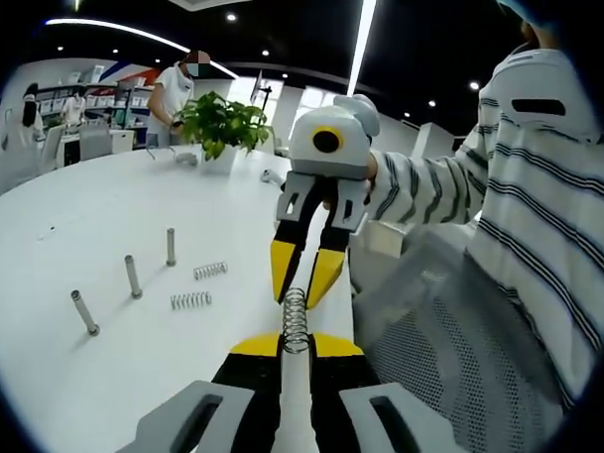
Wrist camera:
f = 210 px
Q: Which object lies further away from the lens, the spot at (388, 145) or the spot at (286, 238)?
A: the spot at (388, 145)
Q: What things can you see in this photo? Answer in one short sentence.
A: There are metal springs, upright metal pins, a leafy green plant, a white table, grippers with yellow tips and people in the room.
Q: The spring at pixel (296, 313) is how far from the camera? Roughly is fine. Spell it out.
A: thirteen centimetres
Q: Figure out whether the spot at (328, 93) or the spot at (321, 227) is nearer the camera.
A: the spot at (321, 227)
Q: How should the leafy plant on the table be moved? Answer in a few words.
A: Hold the pot, not the leaves.
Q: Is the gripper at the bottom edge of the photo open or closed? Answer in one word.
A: Closed
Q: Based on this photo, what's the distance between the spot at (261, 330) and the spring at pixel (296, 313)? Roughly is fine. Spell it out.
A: twelve centimetres
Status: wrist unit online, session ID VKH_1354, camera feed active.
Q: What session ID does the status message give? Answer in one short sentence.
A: The session ID is VKH_1354.
